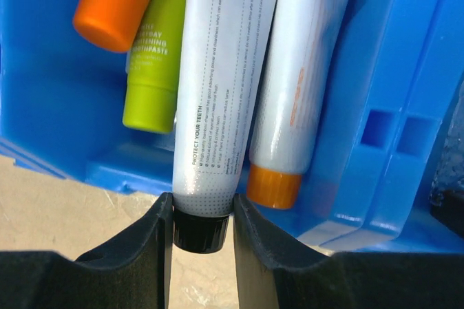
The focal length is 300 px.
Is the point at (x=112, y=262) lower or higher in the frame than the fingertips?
In the frame, the point at (x=112, y=262) appears lower than the fingertips.
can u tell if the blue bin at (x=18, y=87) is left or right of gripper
left
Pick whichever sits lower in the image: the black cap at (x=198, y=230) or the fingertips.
In the image, the black cap at (x=198, y=230) appears lower than the fingertips.
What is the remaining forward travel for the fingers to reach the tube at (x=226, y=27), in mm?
Around 35 millimeters forward.
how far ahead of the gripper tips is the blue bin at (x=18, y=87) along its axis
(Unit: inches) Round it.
Still 1 inch.
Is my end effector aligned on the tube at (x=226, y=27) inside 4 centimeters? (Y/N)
N
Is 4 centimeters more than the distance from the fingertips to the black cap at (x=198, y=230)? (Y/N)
Y
